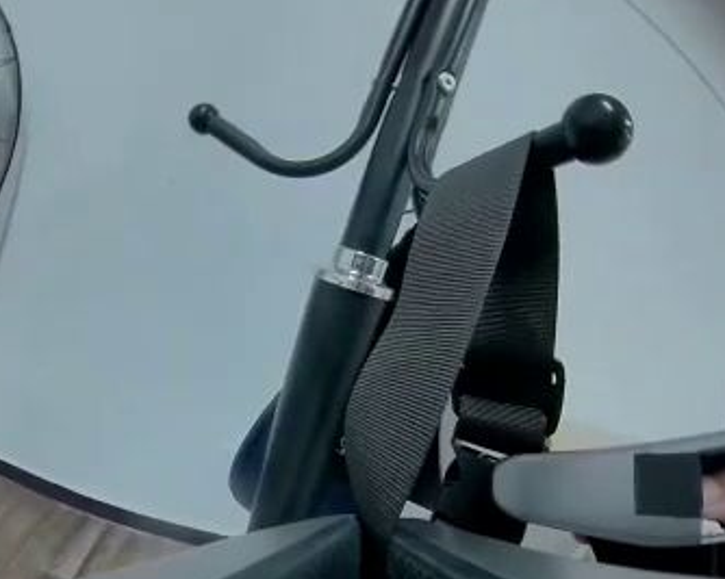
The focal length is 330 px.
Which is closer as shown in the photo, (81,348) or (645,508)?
(645,508)

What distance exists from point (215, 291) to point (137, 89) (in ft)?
1.769

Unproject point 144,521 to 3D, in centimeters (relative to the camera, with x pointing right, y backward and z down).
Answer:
(-77.0, -82.3, 76.0)

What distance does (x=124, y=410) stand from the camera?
29.69 inches

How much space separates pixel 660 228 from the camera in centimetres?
89.9

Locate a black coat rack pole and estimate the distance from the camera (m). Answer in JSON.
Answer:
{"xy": [348, 350], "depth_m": 0.186}

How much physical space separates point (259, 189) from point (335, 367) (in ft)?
2.122

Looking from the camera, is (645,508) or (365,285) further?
(365,285)

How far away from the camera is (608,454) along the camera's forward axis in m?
0.083

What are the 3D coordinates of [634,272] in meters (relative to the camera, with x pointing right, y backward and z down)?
(0.871, -0.890, -0.094)

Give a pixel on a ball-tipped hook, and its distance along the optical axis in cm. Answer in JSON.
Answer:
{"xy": [593, 129], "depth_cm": 8.4}

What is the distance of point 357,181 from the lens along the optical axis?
753mm

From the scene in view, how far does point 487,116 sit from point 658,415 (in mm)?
1287

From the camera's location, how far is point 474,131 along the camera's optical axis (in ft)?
2.563

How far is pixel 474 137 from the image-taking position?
782mm

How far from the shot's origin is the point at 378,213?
7.70 inches

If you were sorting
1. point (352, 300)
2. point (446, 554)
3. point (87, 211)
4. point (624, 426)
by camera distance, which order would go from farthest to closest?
point (624, 426), point (87, 211), point (352, 300), point (446, 554)

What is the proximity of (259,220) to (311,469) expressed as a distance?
2.148 feet

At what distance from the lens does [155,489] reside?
0.789 m
